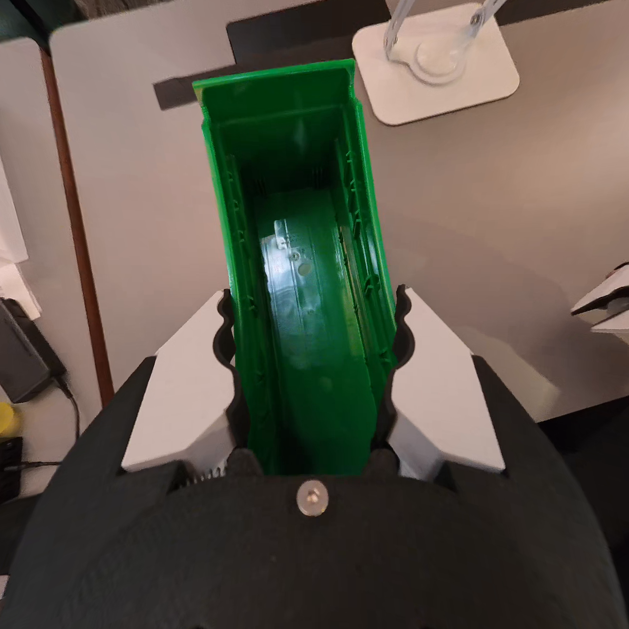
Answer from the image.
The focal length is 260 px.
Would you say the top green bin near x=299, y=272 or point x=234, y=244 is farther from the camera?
the top green bin near x=299, y=272
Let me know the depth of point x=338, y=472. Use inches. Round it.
roughly 8 inches
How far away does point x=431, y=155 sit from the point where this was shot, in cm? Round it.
roughly 39 centimetres
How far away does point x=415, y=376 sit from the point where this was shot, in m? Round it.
roughly 0.08 metres
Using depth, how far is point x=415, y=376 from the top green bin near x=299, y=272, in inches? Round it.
roughly 7 inches
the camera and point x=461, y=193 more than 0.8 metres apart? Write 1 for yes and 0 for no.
0
